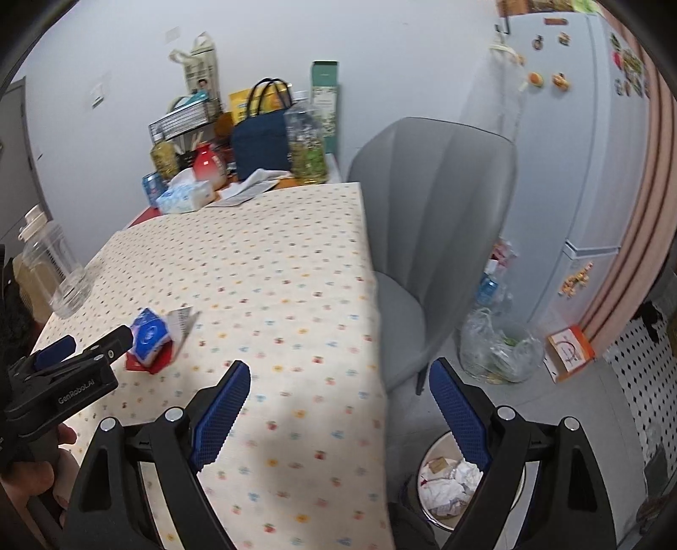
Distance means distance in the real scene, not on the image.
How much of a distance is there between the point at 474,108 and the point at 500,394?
3.804ft

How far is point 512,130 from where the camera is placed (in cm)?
67.1

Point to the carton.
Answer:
(148, 334)

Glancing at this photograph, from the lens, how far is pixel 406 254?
27.26 inches

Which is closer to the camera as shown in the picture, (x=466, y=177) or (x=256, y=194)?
(x=466, y=177)

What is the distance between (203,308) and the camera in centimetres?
29.2

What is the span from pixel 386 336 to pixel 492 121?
95.9 centimetres

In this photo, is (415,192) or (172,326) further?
(415,192)

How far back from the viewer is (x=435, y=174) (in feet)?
1.824

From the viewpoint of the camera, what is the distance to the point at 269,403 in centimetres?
20.1

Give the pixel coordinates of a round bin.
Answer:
[436, 514]

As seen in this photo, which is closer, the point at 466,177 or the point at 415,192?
the point at 466,177

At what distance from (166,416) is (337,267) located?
11.11 inches

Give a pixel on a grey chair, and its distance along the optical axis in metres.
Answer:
(432, 212), 0.581 metres

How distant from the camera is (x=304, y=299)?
0.958 feet

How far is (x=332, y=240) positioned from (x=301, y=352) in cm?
19.6

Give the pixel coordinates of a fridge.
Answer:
(571, 148)

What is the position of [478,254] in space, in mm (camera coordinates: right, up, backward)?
(247, 63, -407)

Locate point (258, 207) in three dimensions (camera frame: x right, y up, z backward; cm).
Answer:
(-16.5, 17.2, -50.3)

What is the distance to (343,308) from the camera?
0.913 ft

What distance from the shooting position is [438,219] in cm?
56.4
